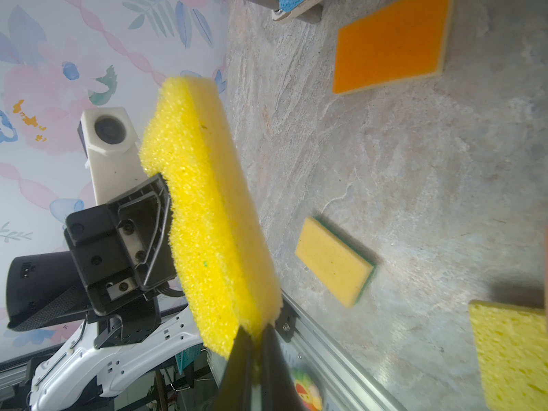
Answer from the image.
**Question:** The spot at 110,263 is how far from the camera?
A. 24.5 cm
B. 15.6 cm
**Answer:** B

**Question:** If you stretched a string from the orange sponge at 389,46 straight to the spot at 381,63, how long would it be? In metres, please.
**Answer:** 0.014 m

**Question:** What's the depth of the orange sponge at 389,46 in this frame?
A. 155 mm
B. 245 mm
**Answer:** B

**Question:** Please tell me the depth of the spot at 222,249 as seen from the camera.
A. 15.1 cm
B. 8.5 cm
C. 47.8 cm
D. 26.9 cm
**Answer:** B

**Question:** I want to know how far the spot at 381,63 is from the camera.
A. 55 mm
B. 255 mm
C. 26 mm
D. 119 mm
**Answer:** B

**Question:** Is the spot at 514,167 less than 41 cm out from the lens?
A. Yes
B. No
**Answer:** A

